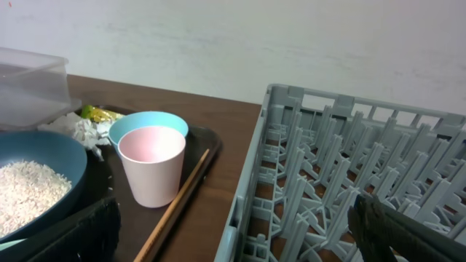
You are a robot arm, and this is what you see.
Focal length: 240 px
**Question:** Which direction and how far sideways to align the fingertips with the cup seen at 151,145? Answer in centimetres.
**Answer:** left: 10.4 cm

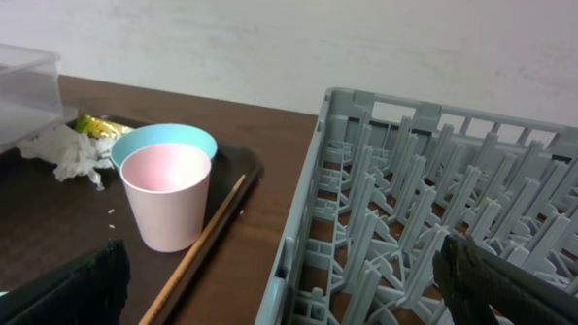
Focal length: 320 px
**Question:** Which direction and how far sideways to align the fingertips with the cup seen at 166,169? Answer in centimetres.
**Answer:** left: 10.8 cm

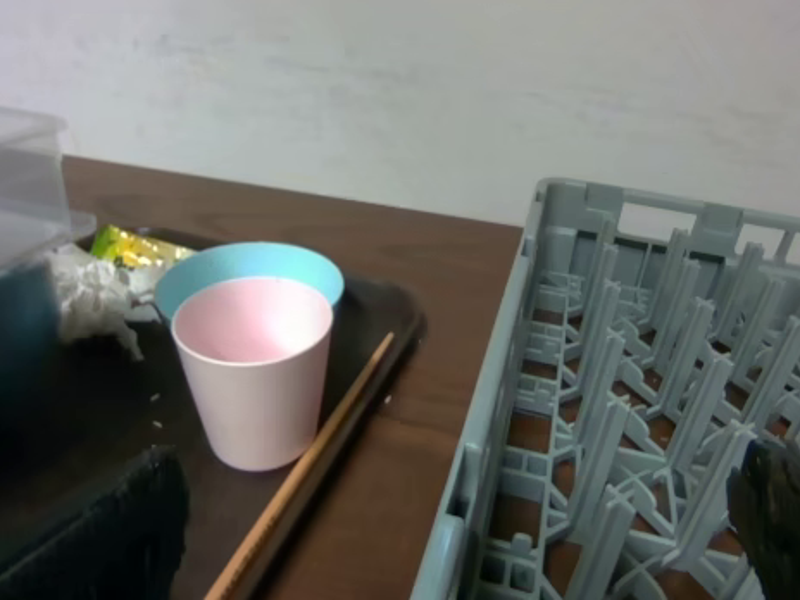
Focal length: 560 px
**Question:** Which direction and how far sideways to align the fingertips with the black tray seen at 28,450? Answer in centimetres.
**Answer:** left: 22.2 cm

